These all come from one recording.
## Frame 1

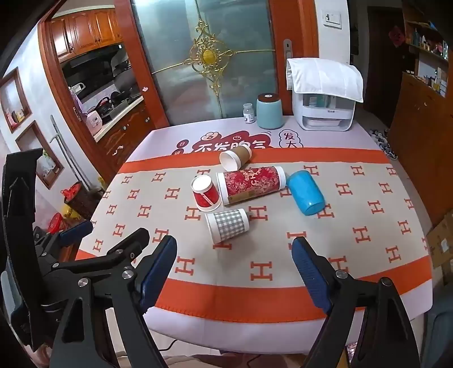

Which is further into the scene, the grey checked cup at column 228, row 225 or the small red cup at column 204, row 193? The small red cup
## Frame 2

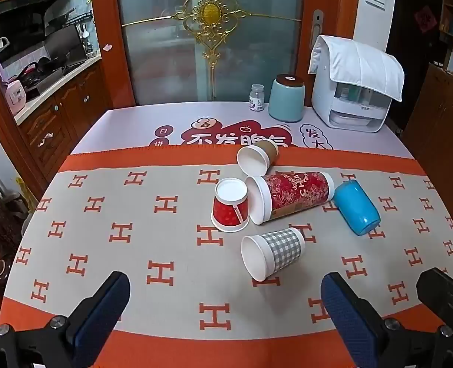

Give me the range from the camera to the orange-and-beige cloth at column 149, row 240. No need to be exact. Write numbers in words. Three hundred eighty-six millimetres
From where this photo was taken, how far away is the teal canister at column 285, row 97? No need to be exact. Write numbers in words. Six hundred thirty-three millimetres
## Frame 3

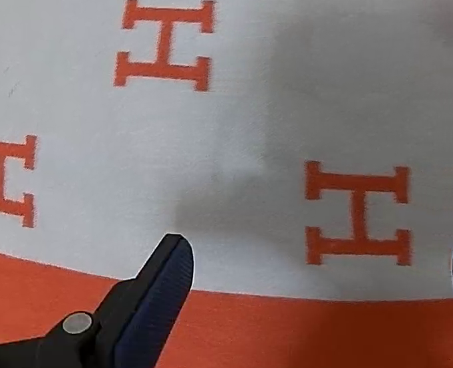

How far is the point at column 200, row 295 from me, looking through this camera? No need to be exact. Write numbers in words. One hundred seventy-two millimetres
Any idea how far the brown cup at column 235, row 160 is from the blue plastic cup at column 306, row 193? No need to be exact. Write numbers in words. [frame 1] Two hundred seventeen millimetres
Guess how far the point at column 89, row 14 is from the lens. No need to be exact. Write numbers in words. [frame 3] One hundred eighty-four millimetres
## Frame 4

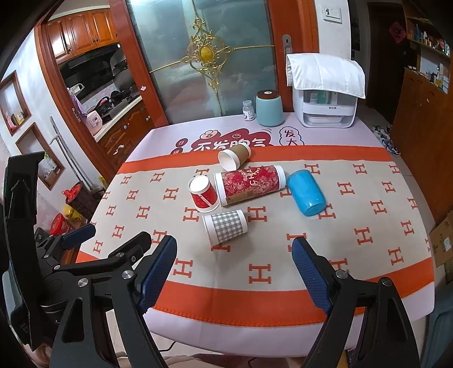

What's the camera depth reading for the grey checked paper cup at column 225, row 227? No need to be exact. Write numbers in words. Three hundred forty-seven millimetres
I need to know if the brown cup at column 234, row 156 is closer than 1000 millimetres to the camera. Yes
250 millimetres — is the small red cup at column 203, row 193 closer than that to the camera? No
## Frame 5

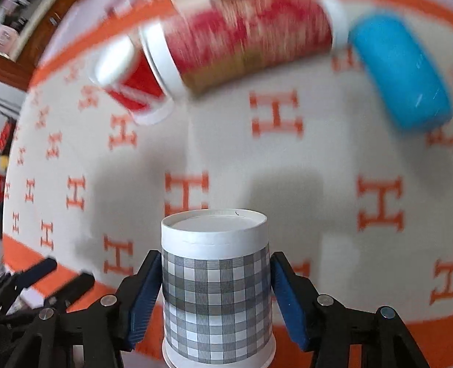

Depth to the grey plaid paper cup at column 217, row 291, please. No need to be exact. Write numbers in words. Eighty-five millimetres
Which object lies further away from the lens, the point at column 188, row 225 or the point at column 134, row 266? The point at column 134, row 266
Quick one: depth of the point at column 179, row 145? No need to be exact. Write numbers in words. Two hundred nine millimetres
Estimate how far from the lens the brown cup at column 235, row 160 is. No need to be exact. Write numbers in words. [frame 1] Four hundred eighty-five millimetres
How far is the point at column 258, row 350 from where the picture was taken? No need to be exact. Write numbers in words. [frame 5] Eighty-nine millimetres
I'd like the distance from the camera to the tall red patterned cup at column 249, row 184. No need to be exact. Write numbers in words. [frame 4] Three hundred ninety-eight millimetres
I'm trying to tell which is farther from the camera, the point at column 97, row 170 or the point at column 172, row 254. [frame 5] The point at column 97, row 170
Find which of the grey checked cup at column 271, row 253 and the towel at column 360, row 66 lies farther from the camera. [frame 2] The towel
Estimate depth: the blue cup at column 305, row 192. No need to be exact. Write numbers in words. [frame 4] Three hundred sixty-nine millimetres
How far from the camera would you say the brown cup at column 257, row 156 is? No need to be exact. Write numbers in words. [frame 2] Four hundred seventy-two millimetres
